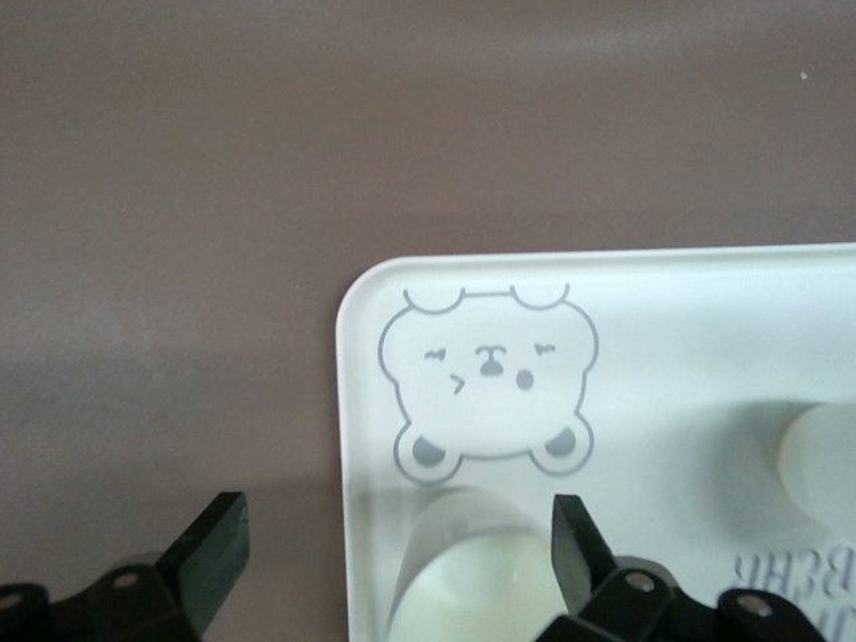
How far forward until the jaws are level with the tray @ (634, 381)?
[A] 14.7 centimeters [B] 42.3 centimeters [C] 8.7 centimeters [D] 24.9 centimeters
C
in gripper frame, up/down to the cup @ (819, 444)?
up by 0.4 centimeters
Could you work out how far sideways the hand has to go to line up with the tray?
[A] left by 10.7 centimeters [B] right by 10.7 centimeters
B
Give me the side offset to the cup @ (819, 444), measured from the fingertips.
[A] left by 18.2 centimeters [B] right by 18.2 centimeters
B
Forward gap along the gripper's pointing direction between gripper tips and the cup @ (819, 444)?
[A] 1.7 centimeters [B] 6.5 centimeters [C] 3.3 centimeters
B
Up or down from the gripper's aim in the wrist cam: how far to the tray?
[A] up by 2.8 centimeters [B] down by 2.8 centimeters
A
